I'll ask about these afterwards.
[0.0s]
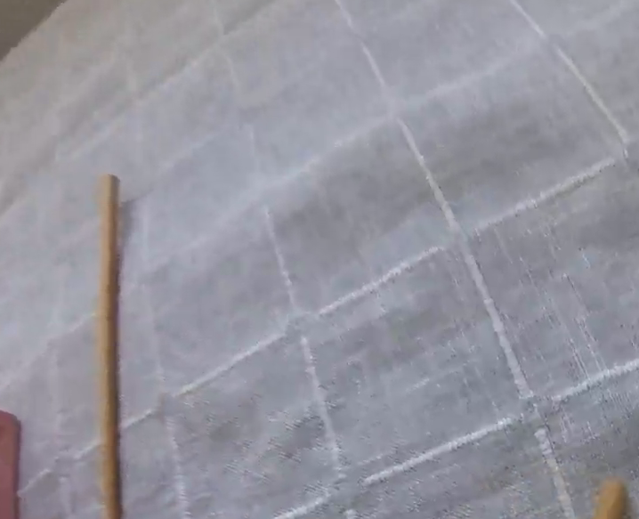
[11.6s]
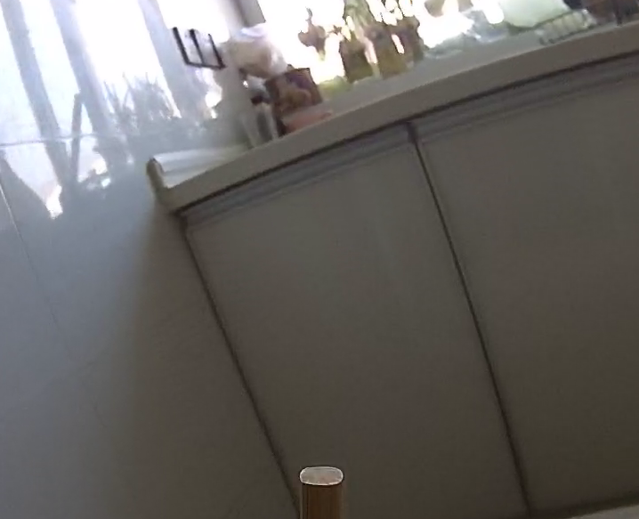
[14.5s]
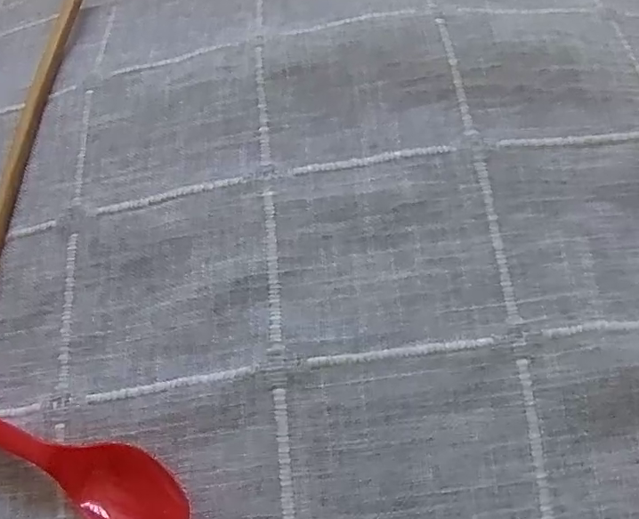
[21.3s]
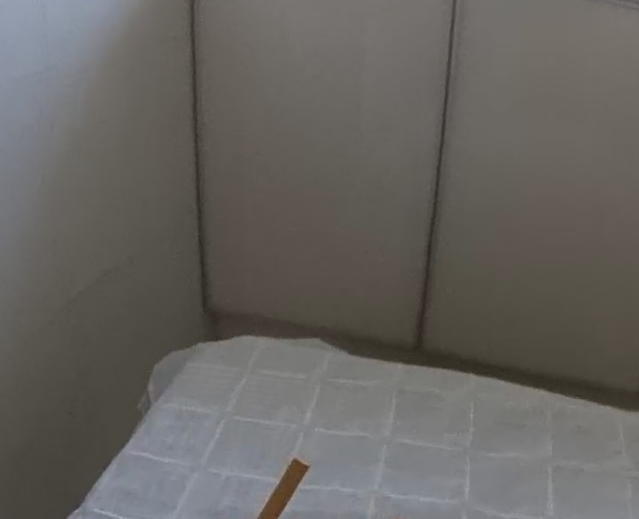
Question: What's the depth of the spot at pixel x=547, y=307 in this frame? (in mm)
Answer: approx. 966 mm

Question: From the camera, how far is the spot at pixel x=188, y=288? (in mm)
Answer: approx. 1090 mm

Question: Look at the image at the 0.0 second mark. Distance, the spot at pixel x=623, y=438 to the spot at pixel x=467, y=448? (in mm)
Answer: approx. 50 mm

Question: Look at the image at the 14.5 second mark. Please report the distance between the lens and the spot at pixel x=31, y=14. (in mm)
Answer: approx. 302 mm

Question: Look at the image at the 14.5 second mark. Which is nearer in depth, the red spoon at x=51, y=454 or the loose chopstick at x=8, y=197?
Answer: the red spoon

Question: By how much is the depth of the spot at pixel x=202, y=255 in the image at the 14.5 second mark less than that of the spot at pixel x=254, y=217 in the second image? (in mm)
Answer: 776 mm

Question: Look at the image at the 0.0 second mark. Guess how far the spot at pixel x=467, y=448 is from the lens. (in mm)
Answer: approx. 199 mm

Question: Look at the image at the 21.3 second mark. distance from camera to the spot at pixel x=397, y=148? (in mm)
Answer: approx. 948 mm

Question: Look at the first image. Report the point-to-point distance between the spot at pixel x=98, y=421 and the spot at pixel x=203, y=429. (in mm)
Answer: approx. 65 mm

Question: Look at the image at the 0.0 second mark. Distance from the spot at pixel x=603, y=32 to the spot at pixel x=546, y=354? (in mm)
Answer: approx. 137 mm

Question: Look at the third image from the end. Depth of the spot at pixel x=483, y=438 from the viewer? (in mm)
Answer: approx. 945 mm

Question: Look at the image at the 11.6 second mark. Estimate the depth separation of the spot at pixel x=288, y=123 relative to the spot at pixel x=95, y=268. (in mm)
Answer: approx. 571 mm

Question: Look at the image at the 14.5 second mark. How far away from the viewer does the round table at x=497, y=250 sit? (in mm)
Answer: approx. 197 mm

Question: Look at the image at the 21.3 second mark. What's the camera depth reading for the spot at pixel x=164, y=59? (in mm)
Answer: approx. 904 mm

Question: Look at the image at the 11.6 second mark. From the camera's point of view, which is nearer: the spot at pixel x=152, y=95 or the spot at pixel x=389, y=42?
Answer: the spot at pixel x=152, y=95

